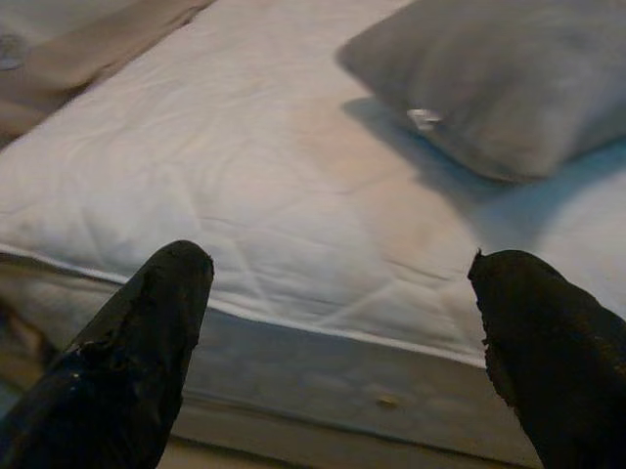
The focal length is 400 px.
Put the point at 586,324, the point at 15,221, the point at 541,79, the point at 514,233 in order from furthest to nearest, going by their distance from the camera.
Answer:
the point at 15,221 → the point at 514,233 → the point at 541,79 → the point at 586,324

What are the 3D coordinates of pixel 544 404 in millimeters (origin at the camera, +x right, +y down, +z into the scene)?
(42, 31, 72)

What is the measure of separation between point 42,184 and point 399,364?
0.441 metres

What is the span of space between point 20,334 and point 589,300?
731 mm

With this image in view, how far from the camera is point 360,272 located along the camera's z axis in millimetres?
344

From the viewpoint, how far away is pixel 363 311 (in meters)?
0.343

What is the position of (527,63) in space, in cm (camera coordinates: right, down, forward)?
(14.2, -11.0, 25.9)

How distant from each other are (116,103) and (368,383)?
50.4 cm

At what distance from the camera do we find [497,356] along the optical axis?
0.291ft

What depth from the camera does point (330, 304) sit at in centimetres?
34.8

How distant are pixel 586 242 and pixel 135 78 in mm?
639

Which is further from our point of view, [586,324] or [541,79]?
[541,79]

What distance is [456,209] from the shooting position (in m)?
0.348

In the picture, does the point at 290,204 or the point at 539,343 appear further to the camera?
the point at 290,204

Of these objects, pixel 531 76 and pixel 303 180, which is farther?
pixel 303 180

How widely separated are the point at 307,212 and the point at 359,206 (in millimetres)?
49

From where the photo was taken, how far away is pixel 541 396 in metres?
0.073

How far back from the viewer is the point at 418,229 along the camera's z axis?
345 millimetres

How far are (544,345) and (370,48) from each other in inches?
14.54

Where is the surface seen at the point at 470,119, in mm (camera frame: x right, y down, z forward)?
(115, -81, 286)

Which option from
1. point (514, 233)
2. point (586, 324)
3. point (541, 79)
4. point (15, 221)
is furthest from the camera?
point (15, 221)

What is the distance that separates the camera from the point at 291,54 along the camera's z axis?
0.637m

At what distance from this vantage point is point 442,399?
39.2 centimetres
